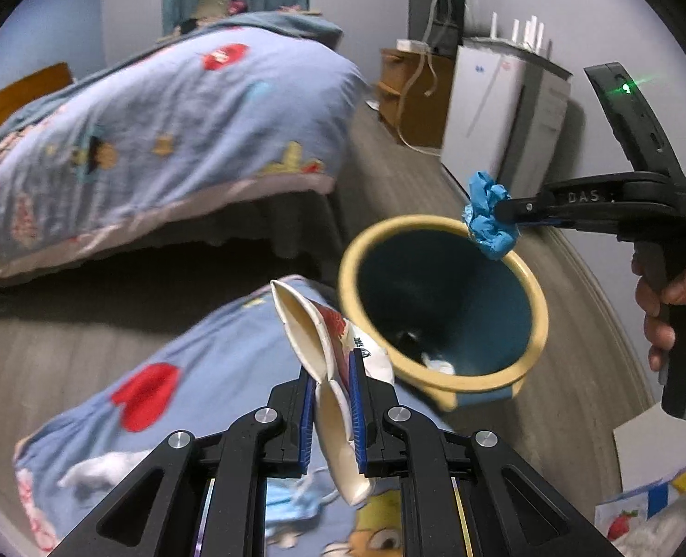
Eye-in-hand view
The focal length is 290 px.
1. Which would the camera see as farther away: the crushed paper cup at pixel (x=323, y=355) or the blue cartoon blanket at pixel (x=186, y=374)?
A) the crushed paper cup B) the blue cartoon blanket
B)
